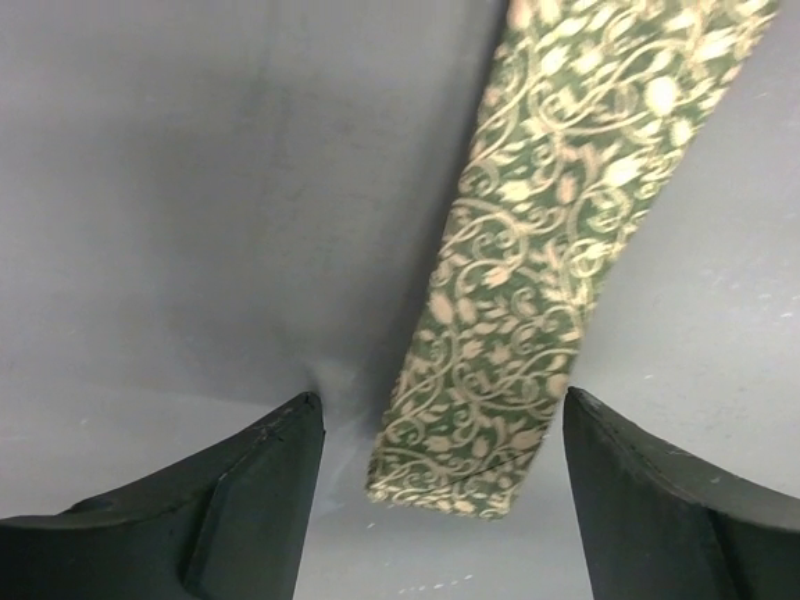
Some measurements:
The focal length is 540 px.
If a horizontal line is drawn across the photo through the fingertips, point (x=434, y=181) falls above it.
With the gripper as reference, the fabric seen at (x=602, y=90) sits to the right.
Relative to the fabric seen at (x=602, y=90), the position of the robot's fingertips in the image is lower.
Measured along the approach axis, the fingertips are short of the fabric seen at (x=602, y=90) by 14 mm.
